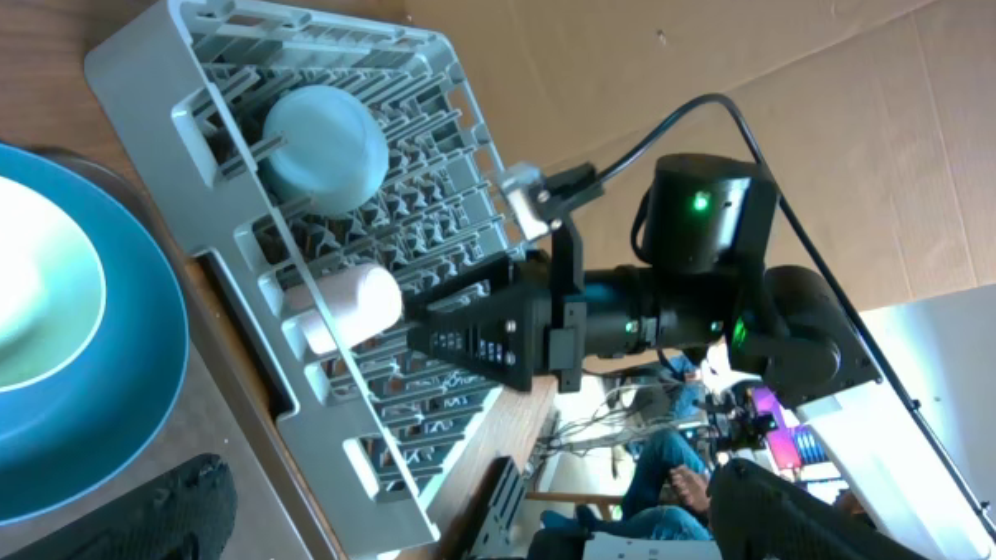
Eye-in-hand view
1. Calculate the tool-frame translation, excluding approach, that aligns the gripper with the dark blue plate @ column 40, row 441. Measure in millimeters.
Move 250 millimeters to the left and 139 millimeters down.
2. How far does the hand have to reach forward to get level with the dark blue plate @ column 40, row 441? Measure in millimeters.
About 168 millimeters, forward only.
